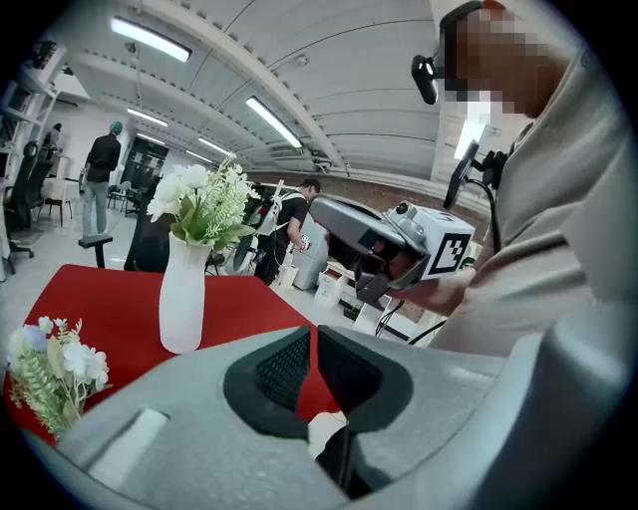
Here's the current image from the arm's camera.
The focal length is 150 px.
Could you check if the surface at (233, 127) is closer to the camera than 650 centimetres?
Yes
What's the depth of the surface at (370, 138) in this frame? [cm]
That's 203.7 centimetres.
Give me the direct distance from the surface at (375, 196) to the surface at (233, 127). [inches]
About 140.2 inches, straight-line.
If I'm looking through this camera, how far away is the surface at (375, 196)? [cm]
Around 286.4 centimetres.
